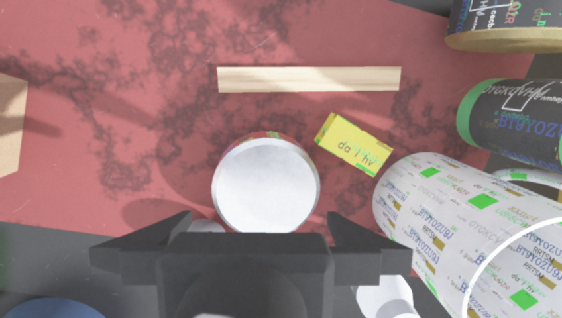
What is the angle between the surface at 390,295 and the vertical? ~26 deg
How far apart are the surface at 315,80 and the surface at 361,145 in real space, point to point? ~6.4 cm
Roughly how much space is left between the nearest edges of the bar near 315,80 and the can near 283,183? ~3.2 cm
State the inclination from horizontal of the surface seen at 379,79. ~0 deg
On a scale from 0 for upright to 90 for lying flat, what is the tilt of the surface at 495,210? ~0 deg
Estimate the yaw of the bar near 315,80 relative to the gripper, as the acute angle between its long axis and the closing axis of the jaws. ~1 deg
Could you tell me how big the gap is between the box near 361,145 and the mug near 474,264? ~1.7 cm
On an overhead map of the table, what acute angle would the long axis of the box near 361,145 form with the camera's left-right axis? ~31 deg
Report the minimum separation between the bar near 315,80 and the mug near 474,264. ~6.2 cm
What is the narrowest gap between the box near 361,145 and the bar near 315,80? ~1.7 cm
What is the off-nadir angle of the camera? ~18 deg
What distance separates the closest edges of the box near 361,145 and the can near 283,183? ~1.1 cm
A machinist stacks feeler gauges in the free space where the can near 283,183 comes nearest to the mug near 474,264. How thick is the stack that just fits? ~6.1 cm
